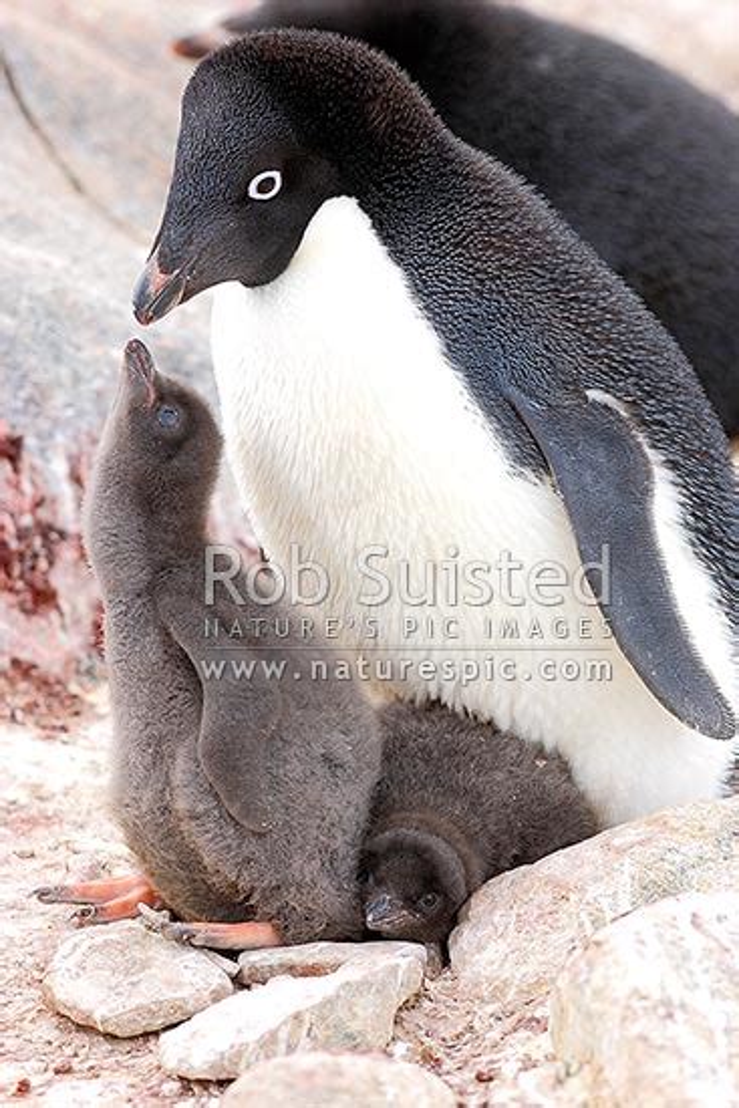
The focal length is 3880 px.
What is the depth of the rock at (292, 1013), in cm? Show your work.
Edge pixels: (160, 1064), (424, 979)
Real size ≈ 35.8 cm
Size in the image = √((424 − 160)² + (1064 − 979)²) = 277 px
Depth = focal length × real size ÷ size in the image = 3880 × 35.8 ÷ 277 = 501.5 cm
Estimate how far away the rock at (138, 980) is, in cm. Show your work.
Edge pixels: (60, 943), (207, 1007)
Real size ≈ 22.4 cm
Size in the image = √((207 − 60)² + (1007 − 943)²) = 160 px
Depth = focal length × real size ÷ size in the image = 3880 × 22.4 ÷ 160 = 543.2 cm
